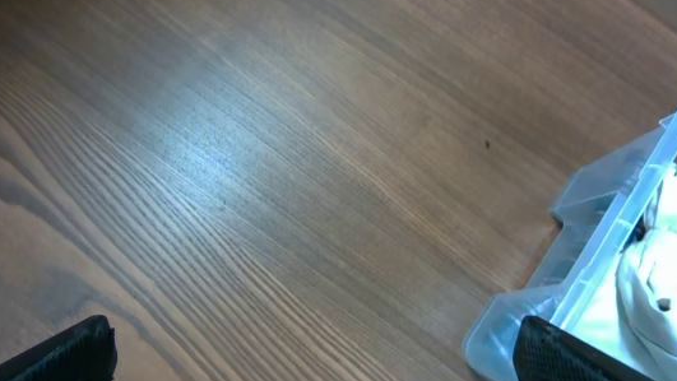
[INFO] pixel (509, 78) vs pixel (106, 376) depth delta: 36.0 centimeters
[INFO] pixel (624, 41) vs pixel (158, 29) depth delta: 8.2 centimeters
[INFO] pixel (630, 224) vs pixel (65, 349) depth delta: 21.2 centimeters
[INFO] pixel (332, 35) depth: 43.0 centimeters
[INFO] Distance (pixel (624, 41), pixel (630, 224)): 30.6 centimeters
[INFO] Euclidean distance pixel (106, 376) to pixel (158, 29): 39.3 centimeters
